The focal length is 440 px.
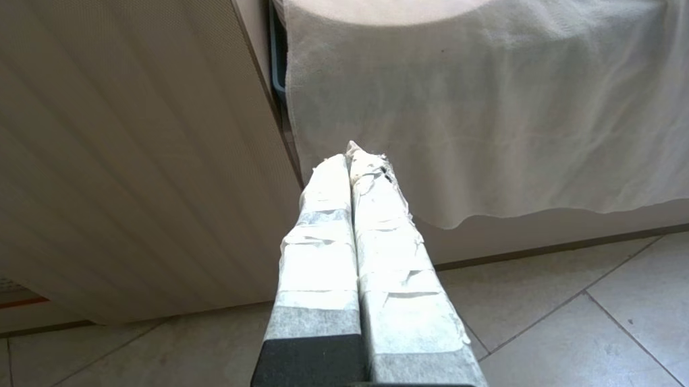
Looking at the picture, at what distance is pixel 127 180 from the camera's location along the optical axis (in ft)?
1.328

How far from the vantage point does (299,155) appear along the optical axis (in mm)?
423

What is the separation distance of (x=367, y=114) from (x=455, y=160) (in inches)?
4.57

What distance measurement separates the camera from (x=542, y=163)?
1.581ft

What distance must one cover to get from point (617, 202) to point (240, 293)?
52.6cm

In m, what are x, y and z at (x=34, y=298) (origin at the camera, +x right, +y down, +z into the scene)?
(-0.514, 0.174, 0.676)

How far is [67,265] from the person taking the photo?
0.528m

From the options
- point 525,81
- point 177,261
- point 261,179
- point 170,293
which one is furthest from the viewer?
point 170,293

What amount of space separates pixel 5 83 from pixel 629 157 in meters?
0.587

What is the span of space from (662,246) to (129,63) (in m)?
0.804

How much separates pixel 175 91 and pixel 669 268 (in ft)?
2.496

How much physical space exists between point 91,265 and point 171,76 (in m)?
0.349

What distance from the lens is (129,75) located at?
0.306 meters

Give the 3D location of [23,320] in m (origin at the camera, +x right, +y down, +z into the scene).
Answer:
(-0.553, 0.220, 0.704)

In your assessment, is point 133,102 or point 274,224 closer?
point 133,102

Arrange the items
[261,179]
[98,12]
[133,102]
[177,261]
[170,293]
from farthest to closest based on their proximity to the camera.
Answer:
[170,293] > [177,261] > [261,179] > [133,102] > [98,12]

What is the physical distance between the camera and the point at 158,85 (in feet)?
1.044

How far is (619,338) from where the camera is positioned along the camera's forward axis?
2.138 feet

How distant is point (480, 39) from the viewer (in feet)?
1.170

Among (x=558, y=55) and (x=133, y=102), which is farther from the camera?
(x=558, y=55)

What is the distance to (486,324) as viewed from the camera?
683 millimetres

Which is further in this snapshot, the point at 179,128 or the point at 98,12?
the point at 179,128

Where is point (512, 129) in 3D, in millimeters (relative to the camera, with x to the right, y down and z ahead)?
(160, -62, 427)
